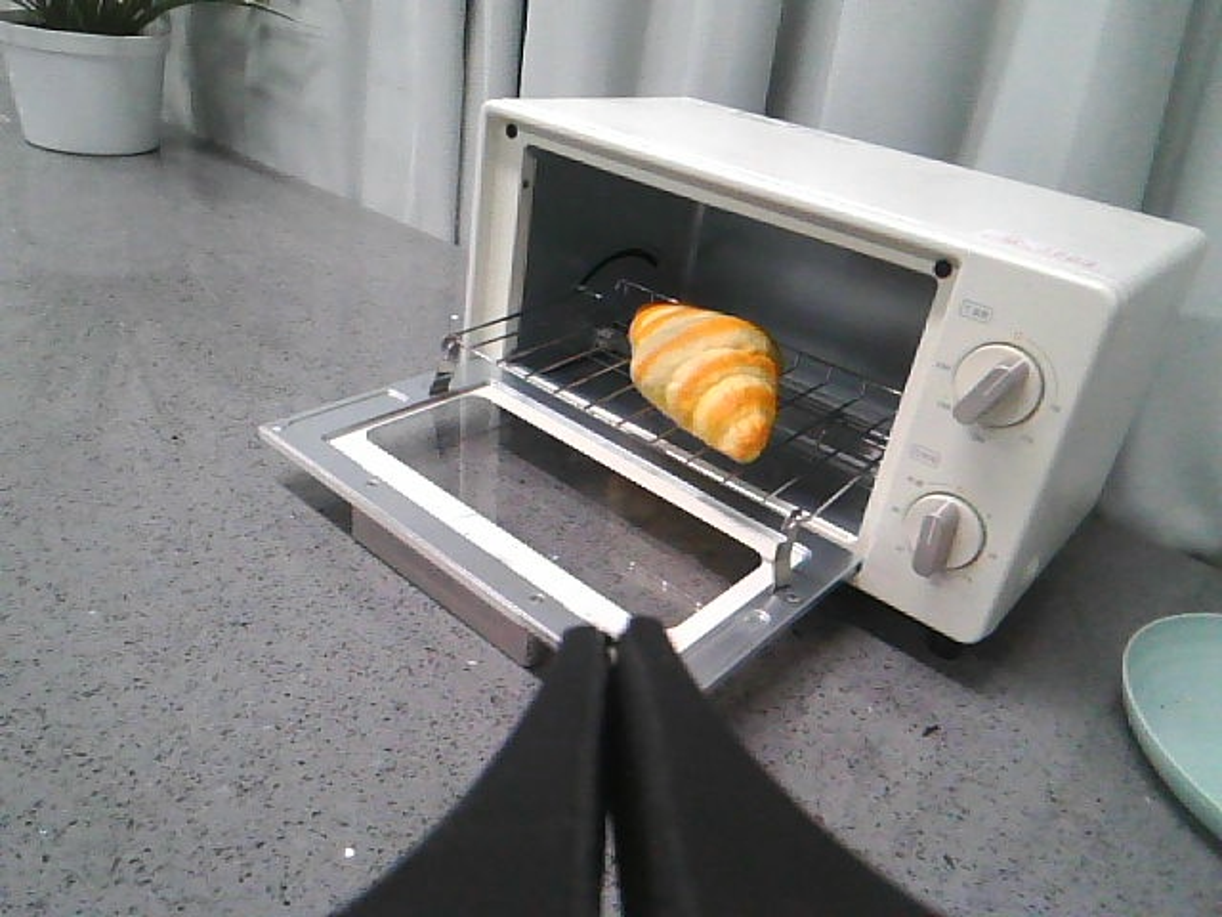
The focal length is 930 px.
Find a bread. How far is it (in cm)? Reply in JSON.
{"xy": [707, 367], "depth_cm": 48.4}
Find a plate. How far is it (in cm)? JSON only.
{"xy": [1173, 658], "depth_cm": 47.9}
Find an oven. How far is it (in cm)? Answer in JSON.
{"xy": [965, 319], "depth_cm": 40.0}
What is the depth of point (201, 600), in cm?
42.4
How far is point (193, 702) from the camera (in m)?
0.37
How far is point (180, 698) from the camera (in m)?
0.37
